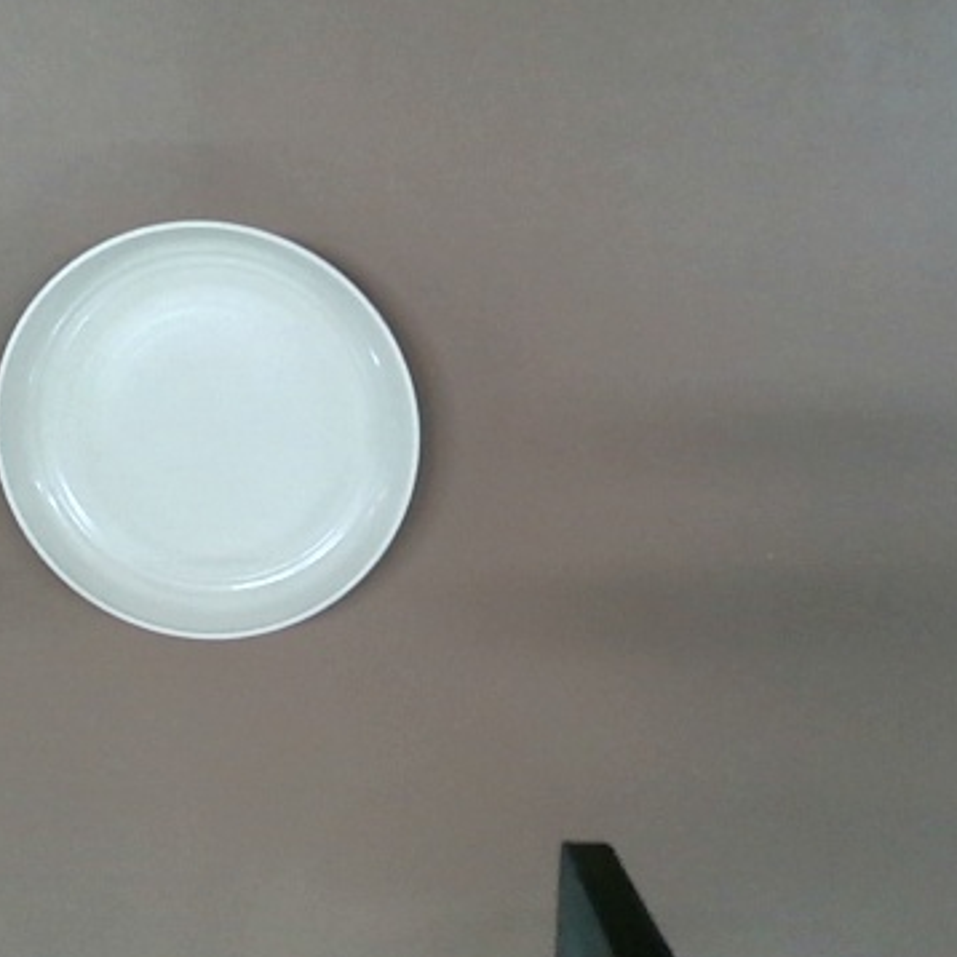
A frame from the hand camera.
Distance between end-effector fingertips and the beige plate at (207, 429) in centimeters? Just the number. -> 35.4
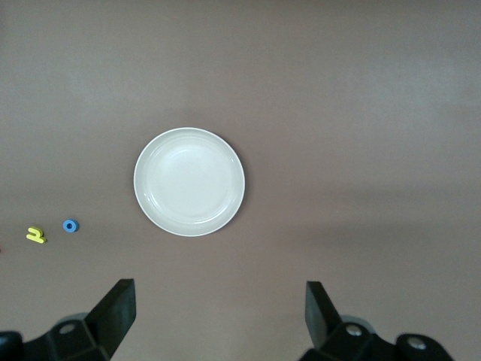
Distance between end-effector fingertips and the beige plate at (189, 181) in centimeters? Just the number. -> 39.3
